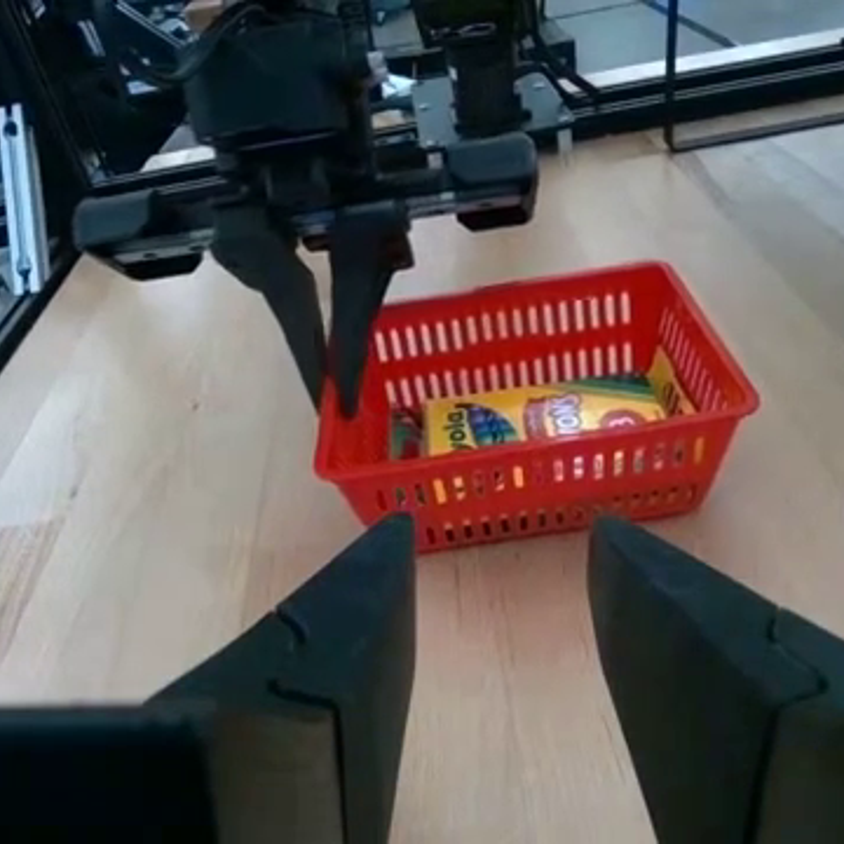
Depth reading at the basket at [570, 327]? 34.8 cm.
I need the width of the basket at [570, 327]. 15.2 cm.
